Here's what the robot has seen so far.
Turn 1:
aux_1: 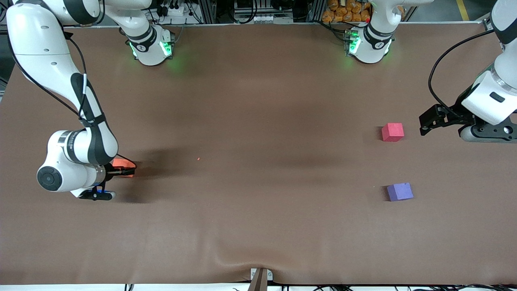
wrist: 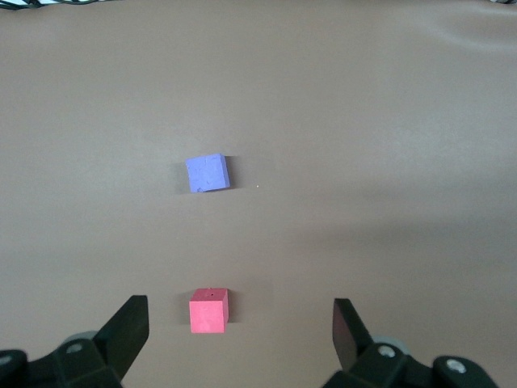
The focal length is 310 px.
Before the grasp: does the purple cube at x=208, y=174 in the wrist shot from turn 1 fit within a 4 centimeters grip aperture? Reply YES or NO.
NO.
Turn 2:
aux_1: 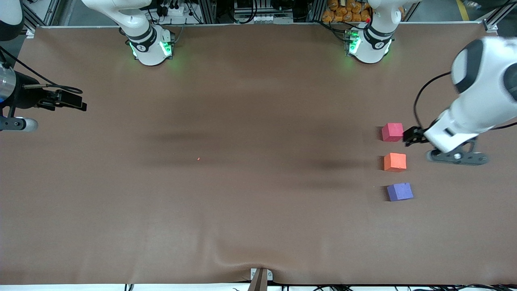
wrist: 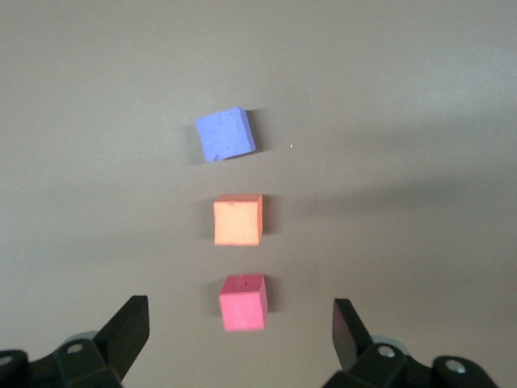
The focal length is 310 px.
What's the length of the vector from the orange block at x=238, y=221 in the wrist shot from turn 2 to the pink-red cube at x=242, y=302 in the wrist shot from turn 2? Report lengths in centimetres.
12.2
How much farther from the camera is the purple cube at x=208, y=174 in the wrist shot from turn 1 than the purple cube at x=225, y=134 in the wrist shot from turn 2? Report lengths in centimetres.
12.8
